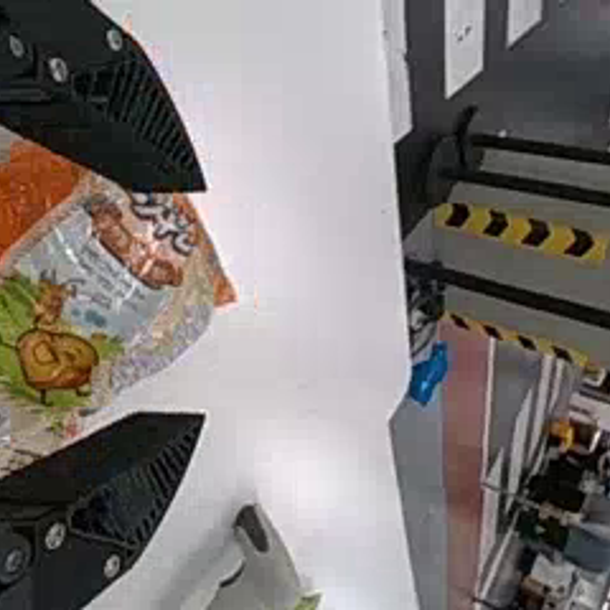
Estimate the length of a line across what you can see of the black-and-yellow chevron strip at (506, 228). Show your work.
True size ≈ 77.5 cm
Opposite edges: (435, 212), (606, 251)
Size in the image = sqrt((606 - 435)^2 + (251 - 212)^2) = 175 px
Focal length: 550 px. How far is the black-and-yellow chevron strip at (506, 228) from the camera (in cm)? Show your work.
Depth = focal length * true size / size in the image = 550 * 77.5 / 175 = 243.6 cm
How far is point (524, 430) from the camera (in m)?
7.102
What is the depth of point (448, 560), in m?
5.221
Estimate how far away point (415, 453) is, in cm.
343.3
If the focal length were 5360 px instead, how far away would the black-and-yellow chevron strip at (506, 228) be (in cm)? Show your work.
Depth = focal length * true size / size in the image = 5360 * 77.5 / 175 = 2373.7 cm
